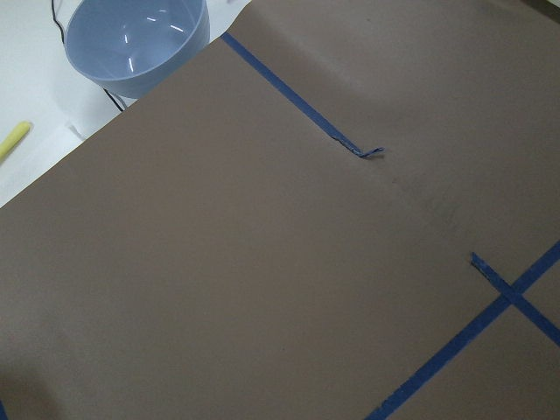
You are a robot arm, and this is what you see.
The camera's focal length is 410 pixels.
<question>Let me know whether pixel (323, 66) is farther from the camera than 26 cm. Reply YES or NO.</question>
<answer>YES</answer>
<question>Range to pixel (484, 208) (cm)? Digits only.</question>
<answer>34.2</answer>
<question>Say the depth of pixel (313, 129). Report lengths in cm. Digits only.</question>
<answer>40.5</answer>
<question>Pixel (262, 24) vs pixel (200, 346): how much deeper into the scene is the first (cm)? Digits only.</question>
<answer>11.7</answer>
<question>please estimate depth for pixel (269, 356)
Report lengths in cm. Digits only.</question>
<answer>33.6</answer>
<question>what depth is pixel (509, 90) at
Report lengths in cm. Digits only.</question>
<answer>37.5</answer>
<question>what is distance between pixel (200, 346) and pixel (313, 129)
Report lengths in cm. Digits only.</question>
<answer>23.0</answer>
